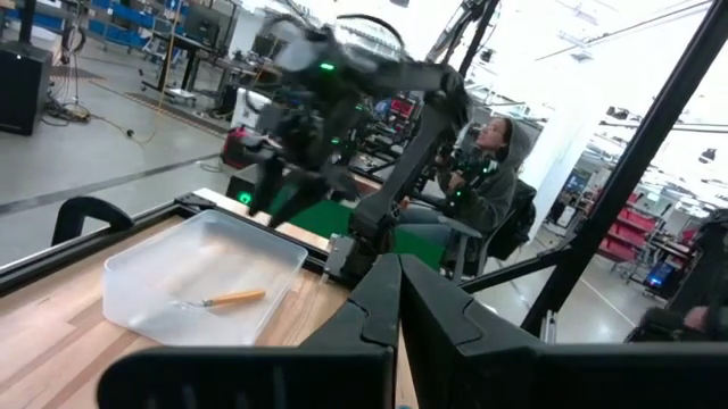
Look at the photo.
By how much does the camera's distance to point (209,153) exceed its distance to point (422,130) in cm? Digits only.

325

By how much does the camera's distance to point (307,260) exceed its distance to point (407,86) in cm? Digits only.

16

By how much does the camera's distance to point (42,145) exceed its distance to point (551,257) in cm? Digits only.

200

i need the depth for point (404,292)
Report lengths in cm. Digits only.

9

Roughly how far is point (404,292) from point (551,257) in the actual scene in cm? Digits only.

68

